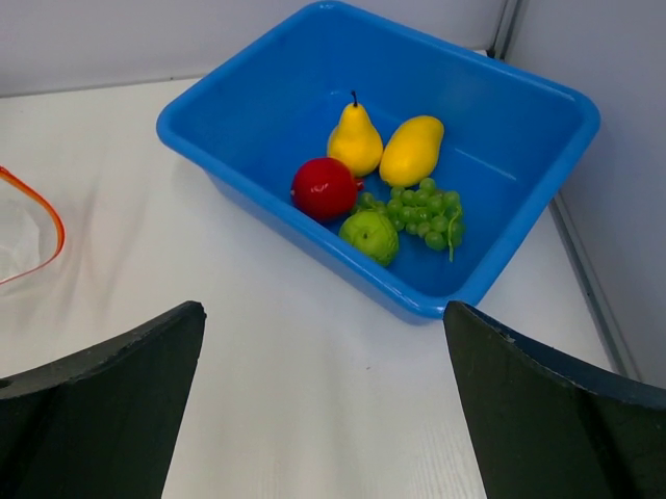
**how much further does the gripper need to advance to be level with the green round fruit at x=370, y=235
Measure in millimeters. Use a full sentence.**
To be level with the green round fruit at x=370, y=235, the gripper must still advance 203 millimeters.

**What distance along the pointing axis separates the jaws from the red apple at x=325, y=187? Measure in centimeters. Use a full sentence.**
For the fingertips to be even with the red apple at x=325, y=187, the arm must advance 26 centimeters.

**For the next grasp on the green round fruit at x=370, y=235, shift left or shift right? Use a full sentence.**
To bring the tool in line with the green round fruit at x=370, y=235, nudge it right.

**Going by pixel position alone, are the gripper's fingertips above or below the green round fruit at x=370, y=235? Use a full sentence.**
In the picture, the gripper's fingertips are below the green round fruit at x=370, y=235.

